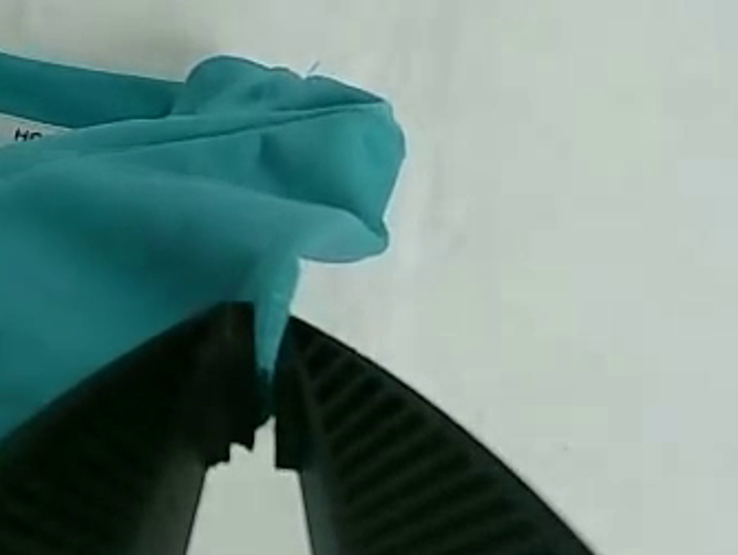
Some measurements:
* **distance from camera to the point at [407, 237] (cm):** 27.9
* **d(the point at [650, 377], the point at [571, 421]) (cm):** 2.7
* **3D distance between the point at [650, 284] and the point at [522, 36] (cm):** 8.1
* **the point at [211, 36] to the point at [617, 522] dist (cm):** 17.7
* **depth of the point at [650, 284] (cm):** 29.6
